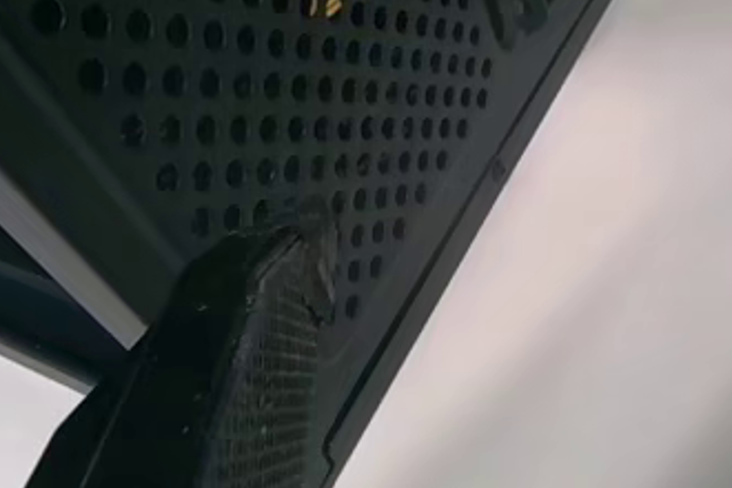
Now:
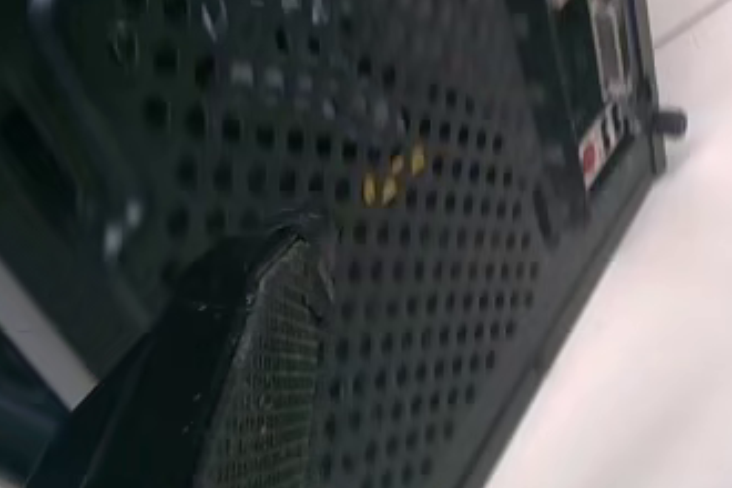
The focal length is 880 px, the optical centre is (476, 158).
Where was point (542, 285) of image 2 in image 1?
[496, 84]
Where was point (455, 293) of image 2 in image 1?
[399, 81]
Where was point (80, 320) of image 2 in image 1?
out of view
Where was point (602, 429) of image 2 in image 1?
[564, 231]
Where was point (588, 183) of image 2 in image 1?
out of view
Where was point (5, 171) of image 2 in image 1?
out of view
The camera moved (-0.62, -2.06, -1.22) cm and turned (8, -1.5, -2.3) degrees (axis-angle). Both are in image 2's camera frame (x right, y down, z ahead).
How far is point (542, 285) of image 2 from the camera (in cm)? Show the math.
Same point in image 1: (496, 84)
Lens distortion: small
Corrected for the turn = (496, 84) rotated by (-8, 1.5, 2.3) degrees = (520, 208)
Parallax in y = 208 − 285 = -77 px
Pixels from centre = 208 − 158 = 50 px
Depth = (focal length × move down − pixels from centre × move ahead) ÷ parallax = (880 × (-2.06) − 50 × (-1.22)) ÷ (-77) = (-1812.8 − (-61)) ÷ (-77) = -1751.8 ÷ (-77) = 22.8 cm
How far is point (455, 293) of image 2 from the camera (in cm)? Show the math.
Same point in image 1: (399, 81)
Lens distortion: small
Corrected for the turn = (399, 81) rotated by (-8, 1.5, 2.3) degrees = (423, 202)
Parallax in y = 202 − 293 = -91 px
Pixels from centre = 202 − 158 = 44 px
Depth = (focal length × move down − pixels from centre × move ahead) ÷ parallax = (880 × (-2.06) − 44 × (-1.22)) ÷ (-91) = (-1812.8 − (-53.68)) ÷ (-91) = -1759.12 ÷ (-91) = 19.3 cm
